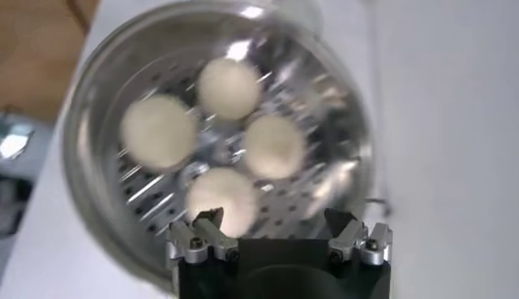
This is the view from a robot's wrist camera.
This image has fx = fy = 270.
Tell me the width of the baozi in the real world. (in cm)
Something like 7.6 cm.
Work out which of the baozi and the steamer is closer to the camera.
The steamer is the nearer one.
